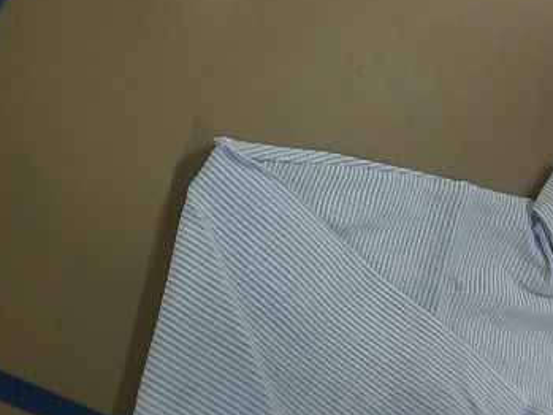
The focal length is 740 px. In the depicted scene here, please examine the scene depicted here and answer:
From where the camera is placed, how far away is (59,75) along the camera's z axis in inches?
12.19

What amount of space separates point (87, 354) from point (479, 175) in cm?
22.8

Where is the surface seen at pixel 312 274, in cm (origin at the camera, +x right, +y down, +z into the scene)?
(1.7, 3.1, 34.5)

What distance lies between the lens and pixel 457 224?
388 millimetres

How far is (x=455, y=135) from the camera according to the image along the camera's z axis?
1.318ft

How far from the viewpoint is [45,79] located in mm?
306

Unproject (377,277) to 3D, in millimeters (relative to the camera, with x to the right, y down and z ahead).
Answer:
(49, 34, 360)

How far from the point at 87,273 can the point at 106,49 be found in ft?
0.327

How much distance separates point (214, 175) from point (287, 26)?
0.092 m

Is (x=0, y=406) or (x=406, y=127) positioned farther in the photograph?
(x=406, y=127)

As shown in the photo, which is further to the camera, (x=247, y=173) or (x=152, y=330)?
(x=247, y=173)

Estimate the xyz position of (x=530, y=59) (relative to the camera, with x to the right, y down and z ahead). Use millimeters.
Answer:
(149, -88, 440)

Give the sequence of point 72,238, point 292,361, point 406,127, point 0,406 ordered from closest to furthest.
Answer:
point 0,406
point 72,238
point 292,361
point 406,127

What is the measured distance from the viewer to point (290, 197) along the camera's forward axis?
344mm

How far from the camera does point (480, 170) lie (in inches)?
15.94

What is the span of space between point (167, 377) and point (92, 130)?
0.355 ft

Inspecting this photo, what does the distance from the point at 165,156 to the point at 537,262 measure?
212 mm

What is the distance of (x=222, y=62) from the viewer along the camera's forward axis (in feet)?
1.138

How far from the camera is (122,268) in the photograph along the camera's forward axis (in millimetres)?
306

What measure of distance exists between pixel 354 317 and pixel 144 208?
4.39 inches

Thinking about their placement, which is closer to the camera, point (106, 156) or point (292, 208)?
point (106, 156)

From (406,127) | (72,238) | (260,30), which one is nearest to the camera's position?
(72,238)

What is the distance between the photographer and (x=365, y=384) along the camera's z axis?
345 mm
